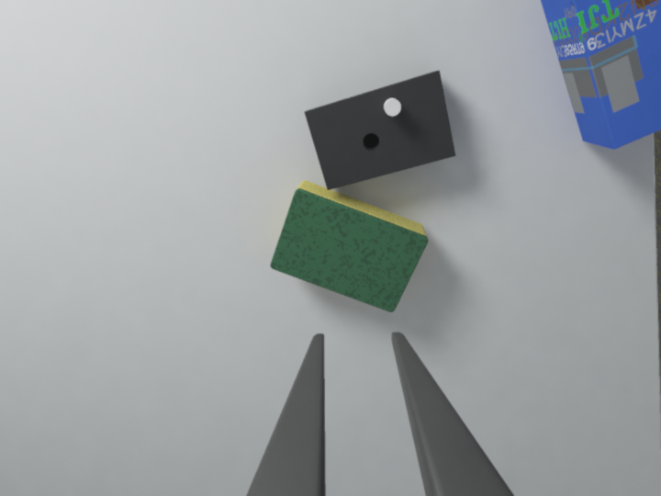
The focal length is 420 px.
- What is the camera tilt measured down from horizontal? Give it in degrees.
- 68°
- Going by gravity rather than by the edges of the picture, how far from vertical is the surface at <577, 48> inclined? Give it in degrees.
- 0°
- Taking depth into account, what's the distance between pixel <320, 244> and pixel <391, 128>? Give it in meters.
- 0.107 m
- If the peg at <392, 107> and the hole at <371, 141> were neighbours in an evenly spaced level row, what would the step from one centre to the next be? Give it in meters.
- 0.030 m
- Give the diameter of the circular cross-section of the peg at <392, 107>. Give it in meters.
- 0.011 m
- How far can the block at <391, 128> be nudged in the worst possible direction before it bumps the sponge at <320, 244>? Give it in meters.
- 0.004 m
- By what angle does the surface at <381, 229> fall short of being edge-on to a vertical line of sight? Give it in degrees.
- 90°
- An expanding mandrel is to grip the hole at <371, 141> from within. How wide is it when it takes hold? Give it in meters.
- 0.013 m
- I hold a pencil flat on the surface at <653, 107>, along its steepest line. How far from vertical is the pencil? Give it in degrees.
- 90°
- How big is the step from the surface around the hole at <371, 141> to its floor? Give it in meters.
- 0.012 m
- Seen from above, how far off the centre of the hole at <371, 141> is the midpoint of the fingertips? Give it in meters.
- 0.037 m
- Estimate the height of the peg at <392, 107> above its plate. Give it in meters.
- 0.015 m
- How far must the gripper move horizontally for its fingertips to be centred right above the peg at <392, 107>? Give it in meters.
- 0.065 m
